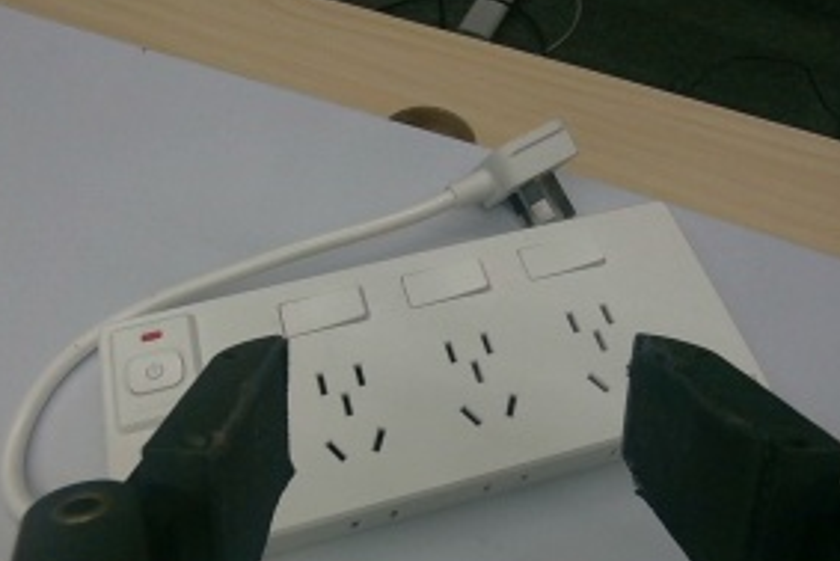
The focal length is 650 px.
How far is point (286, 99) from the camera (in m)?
0.309
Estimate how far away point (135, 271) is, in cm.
26.2
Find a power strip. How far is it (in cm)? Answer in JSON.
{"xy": [464, 339], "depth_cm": 21.9}
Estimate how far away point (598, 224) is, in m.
0.241
